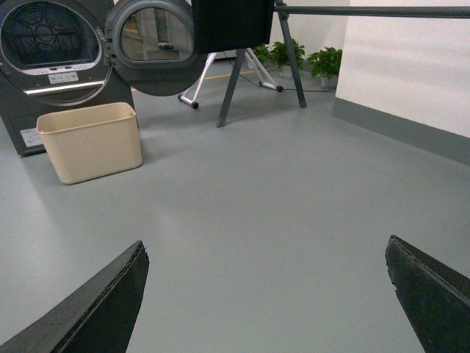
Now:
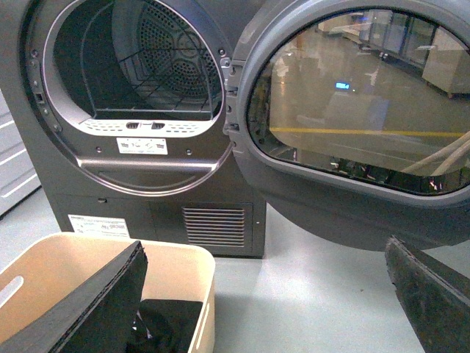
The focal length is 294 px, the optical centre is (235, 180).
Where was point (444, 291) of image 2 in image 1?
on the gripper
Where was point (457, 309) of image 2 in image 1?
on the gripper
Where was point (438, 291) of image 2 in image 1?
on the gripper
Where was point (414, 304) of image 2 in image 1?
on the gripper
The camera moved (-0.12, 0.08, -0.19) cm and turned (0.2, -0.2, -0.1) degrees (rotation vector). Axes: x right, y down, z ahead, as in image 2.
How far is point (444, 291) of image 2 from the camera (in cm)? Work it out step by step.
Match in image 1: it moves with the camera, so can't triangulate
Depth ≈ 7.3 cm
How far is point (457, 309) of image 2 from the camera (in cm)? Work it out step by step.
Match in image 1: it moves with the camera, so can't triangulate
Depth ≈ 7.0 cm
